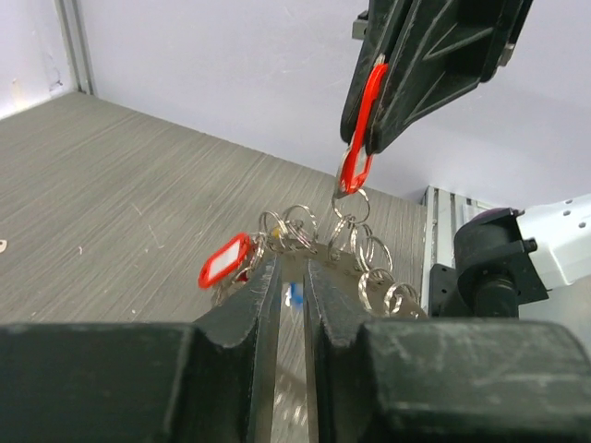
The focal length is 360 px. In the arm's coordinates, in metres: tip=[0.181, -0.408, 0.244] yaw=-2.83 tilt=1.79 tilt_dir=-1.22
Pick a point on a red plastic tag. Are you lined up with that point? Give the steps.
Red plastic tag: pixel (358, 138)
Where the gripper would land if lowered straight down: below the image
Error right in the image ≈ 0.017 m
Error up in the image ≈ 0.013 m
Image right, in the arm's axes = (cos(yaw), sin(yaw)) = (cos(-2.83), sin(-2.83)) = (-0.952, -0.307)
Image up, in the arm's axes = (-sin(yaw), cos(yaw)) = (0.307, -0.952)
Move = error right × image right + error up × image up = 0.017 × (-0.952, -0.307) + 0.013 × (0.307, -0.952) = (-0.012, -0.018) m
New position = tip + move = (0.181, -0.408) + (-0.012, -0.018) = (0.169, -0.426) m
Length of the move = √((-0.012)² + (-0.018)²) = 0.022 m
Lined up (within 0.02 m)? 0.022 ≥ 0.02, so no
